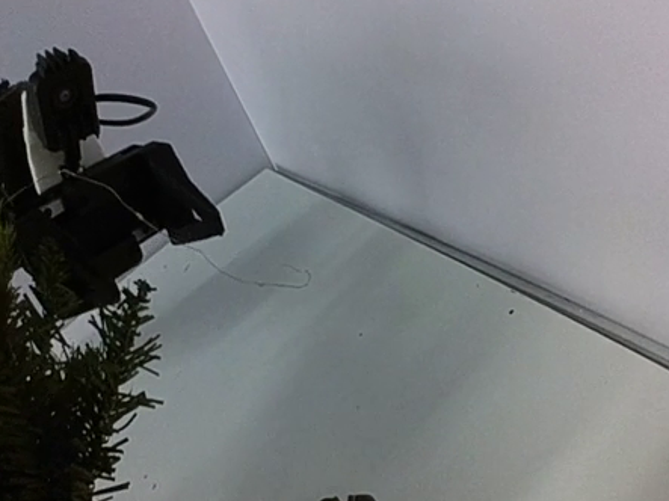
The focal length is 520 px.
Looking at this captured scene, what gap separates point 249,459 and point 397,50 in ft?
1.224

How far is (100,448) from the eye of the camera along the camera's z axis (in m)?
0.171

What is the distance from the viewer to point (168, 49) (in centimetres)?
65.3

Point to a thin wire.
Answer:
(255, 282)

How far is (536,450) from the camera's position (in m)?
0.342

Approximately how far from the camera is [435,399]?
0.410 meters

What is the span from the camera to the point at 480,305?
0.464 m

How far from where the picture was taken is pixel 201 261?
2.286ft

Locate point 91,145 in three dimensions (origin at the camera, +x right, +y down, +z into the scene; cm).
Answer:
(-14.5, -6.2, 28.2)

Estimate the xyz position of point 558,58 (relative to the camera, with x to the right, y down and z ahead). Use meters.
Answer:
(0.139, -0.121, 0.290)

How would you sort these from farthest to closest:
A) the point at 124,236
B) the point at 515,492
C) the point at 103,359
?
1. the point at 515,492
2. the point at 124,236
3. the point at 103,359

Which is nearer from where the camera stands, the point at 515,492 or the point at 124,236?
the point at 124,236

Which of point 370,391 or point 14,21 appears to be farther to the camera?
point 14,21

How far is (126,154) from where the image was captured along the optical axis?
0.296m

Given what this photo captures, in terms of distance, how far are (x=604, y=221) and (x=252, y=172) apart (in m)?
0.571

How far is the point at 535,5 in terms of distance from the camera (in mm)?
275

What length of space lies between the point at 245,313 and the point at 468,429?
0.971ft

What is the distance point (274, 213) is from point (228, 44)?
24.1 centimetres
